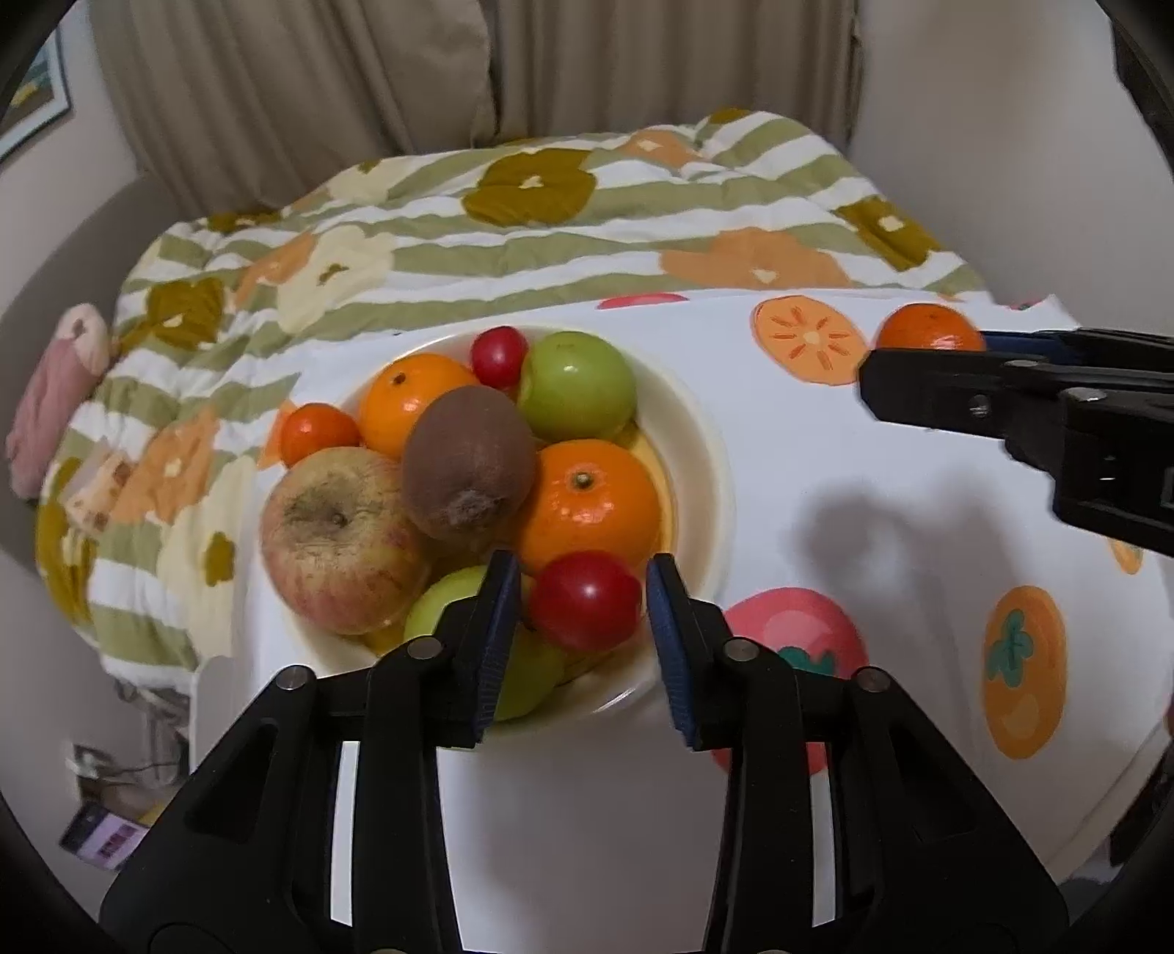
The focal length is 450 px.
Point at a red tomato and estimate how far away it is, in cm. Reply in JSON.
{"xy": [585, 601], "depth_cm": 10.2}
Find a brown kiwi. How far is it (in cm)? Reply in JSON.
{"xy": [470, 459], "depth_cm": 13.1}
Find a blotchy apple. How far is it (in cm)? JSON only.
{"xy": [340, 544], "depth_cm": 13.0}
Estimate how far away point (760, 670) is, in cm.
6.9
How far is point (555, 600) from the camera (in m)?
0.103
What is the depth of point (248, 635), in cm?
16.6
